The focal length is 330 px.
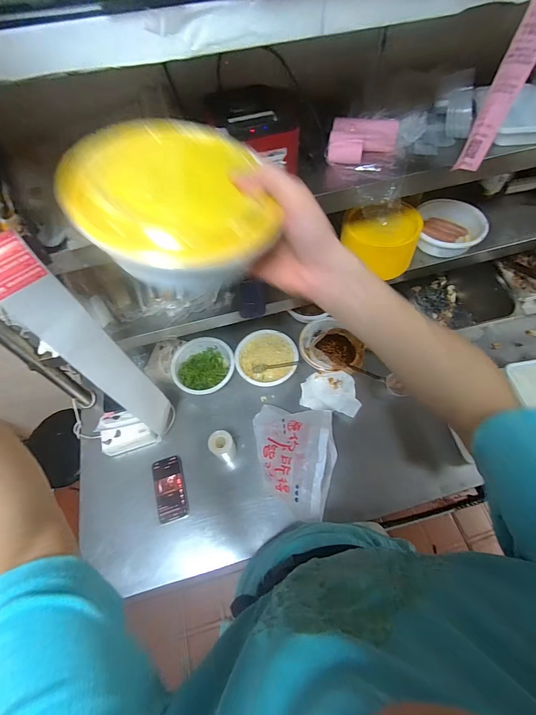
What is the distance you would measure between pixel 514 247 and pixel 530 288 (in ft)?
0.512

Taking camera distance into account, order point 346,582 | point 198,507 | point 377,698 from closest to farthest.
point 377,698 < point 346,582 < point 198,507

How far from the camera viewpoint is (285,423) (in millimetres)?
753

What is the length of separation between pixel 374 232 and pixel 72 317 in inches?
24.06

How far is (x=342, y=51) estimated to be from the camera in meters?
0.662

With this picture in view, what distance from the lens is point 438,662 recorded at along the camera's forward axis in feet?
0.689

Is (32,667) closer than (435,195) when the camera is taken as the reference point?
Yes

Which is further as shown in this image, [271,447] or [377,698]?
[271,447]

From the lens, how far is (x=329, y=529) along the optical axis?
564 mm

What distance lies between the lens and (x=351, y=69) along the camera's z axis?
662 mm

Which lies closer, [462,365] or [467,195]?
[462,365]

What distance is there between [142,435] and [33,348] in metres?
0.308

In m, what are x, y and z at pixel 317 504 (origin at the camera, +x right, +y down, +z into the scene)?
(0.101, 0.302, 0.672)

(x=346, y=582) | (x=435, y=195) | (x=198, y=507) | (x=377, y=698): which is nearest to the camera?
(x=377, y=698)

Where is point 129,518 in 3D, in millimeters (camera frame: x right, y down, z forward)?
(-332, 386, 785)

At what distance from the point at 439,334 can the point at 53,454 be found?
1426mm

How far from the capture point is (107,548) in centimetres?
75.1

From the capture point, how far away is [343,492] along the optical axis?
0.805 metres

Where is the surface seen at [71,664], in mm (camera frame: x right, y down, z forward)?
(-128, 199, 213)

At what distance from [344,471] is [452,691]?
637 mm

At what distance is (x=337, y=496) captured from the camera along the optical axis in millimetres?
800

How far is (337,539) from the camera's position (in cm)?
52.0

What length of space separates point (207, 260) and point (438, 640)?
1.114 feet
